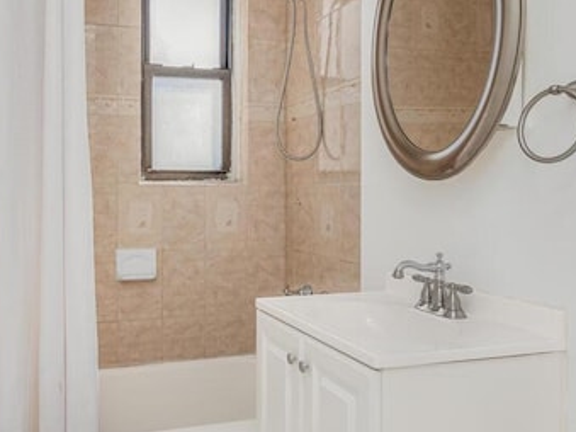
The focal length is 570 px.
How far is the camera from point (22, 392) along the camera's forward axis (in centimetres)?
141

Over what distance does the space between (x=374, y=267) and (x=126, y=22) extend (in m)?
1.40

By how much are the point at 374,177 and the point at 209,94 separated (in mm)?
1004

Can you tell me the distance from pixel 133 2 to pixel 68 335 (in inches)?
57.6

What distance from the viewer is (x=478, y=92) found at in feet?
4.47

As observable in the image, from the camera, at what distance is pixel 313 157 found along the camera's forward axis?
2.33 meters

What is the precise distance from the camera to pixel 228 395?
8.25 feet

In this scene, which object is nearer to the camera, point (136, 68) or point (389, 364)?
point (389, 364)

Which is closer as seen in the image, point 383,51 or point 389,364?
point 389,364

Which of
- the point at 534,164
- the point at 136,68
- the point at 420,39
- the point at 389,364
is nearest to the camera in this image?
the point at 389,364

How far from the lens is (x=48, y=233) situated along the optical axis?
1420mm

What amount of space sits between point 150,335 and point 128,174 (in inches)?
27.4

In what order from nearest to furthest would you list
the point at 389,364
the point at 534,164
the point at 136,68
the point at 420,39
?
the point at 389,364 < the point at 534,164 < the point at 420,39 < the point at 136,68

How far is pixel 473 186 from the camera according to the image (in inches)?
58.0

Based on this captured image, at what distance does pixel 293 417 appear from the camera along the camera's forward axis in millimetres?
1392

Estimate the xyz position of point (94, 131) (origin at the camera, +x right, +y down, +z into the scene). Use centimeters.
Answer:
(-81, -35, 226)

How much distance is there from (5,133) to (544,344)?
1311 millimetres

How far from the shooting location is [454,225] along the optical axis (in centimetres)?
154

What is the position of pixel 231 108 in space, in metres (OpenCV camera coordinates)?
(-0.26, -0.50, 2.57)

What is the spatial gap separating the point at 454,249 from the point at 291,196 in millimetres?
1119

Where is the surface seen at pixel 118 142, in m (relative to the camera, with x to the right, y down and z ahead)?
(-0.71, -0.31, 2.30)

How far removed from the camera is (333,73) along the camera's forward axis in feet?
7.10

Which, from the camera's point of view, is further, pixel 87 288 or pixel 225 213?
pixel 225 213
